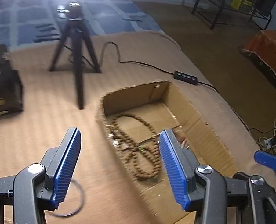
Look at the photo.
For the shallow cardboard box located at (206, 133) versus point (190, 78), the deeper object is point (190, 78).
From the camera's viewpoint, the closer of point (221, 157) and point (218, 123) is point (221, 157).
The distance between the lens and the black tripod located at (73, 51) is 306 mm.
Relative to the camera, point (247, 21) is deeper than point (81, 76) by 1940 mm.
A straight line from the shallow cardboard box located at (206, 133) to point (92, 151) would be 212 mm long.
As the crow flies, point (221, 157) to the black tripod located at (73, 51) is 331 mm.
